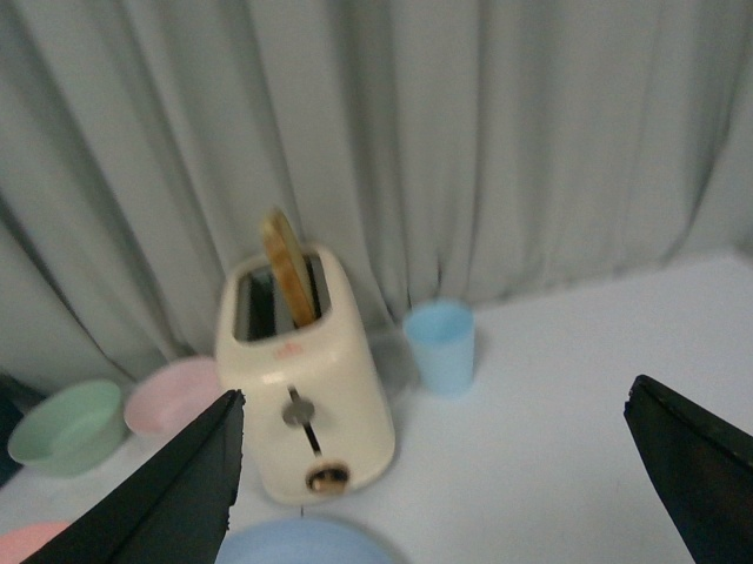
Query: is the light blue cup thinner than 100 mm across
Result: yes
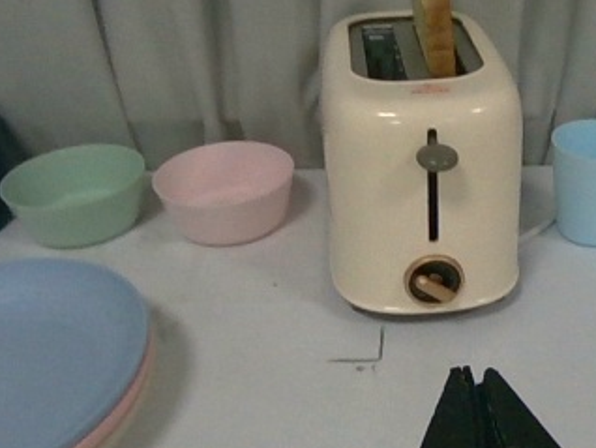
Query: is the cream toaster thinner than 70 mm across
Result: no
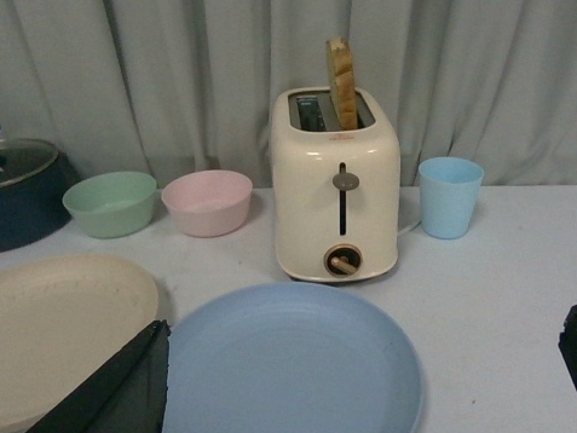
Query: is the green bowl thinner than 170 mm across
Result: yes
